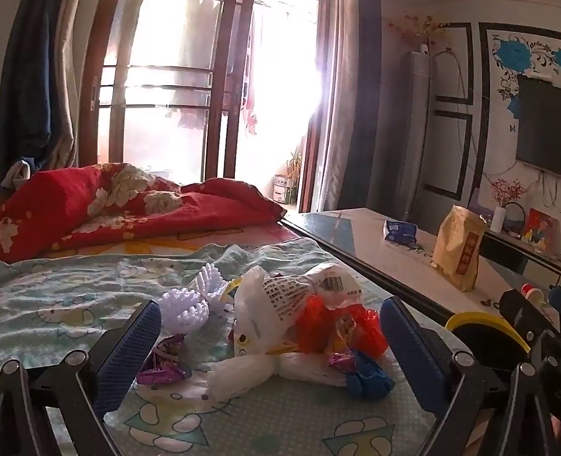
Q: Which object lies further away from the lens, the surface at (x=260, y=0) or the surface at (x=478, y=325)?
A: the surface at (x=260, y=0)
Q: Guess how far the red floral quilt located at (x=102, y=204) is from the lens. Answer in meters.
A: approximately 0.56 meters
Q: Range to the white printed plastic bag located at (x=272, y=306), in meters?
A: approximately 0.24 meters
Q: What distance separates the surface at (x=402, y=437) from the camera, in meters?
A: approximately 0.17 meters
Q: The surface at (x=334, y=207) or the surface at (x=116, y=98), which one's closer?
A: the surface at (x=116, y=98)
